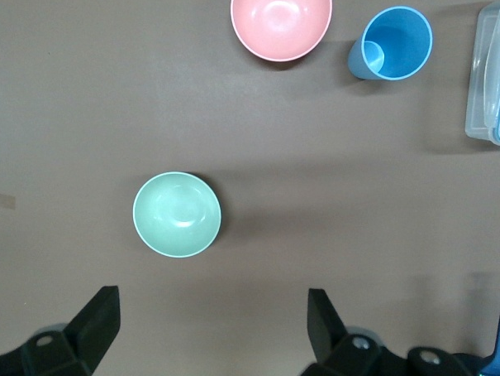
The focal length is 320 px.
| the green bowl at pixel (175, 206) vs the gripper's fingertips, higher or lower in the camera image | Higher. |
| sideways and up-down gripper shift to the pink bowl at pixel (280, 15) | Right: 7.6 centimetres, up: 26.0 centimetres. |
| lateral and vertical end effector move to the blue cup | Right: 23.3 centimetres, up: 20.7 centimetres. |
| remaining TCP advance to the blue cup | 30.8 centimetres. |
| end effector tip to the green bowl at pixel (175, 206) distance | 38.0 centimetres. |
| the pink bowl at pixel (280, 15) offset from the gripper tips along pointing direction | 33.1 centimetres. |
